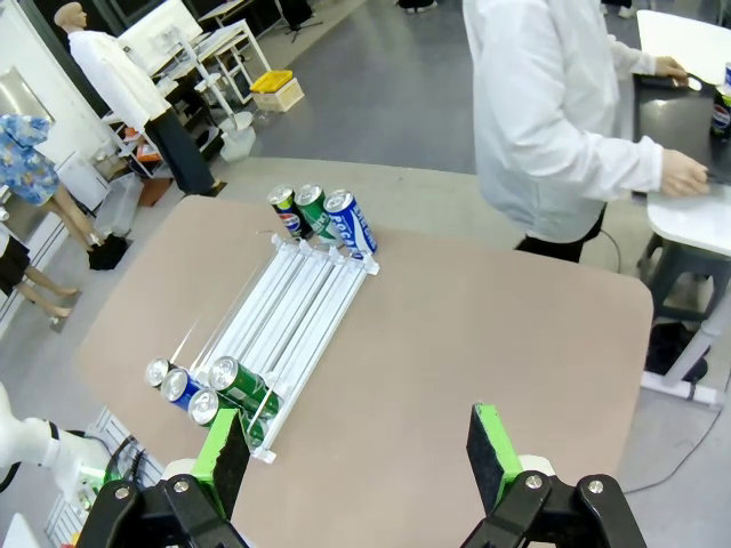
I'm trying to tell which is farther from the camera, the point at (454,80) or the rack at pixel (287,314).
The point at (454,80).

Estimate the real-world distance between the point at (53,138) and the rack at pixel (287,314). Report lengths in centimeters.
373.9 centimeters.

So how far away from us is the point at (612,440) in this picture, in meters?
0.427 meters.

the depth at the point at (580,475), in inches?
16.7 inches.

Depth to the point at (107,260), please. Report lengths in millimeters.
2578 millimeters.

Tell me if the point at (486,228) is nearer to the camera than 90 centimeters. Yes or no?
No.

